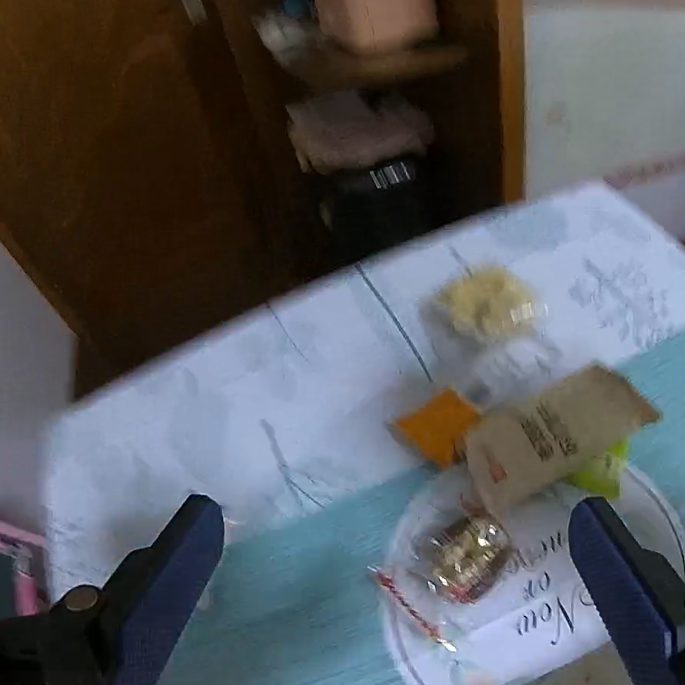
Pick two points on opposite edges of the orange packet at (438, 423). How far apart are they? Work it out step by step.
Physical size ~ 4.7 cm
Edge pixels: (416, 451), (461, 396)
Apparent size = sqrt((461 - 416)**2 + (451 - 396)**2) = 71 px
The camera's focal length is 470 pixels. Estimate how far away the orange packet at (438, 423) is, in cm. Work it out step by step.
Depth = focal length * physical size / apparent size = 470 * 4.7 / 71 = 31.1 cm
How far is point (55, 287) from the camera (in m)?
1.20
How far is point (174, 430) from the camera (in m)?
0.36
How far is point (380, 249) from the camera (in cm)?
114.8
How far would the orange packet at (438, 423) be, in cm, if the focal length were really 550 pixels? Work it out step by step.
Depth = focal length * physical size / apparent size = 550 * 4.7 / 71 = 36.4 cm
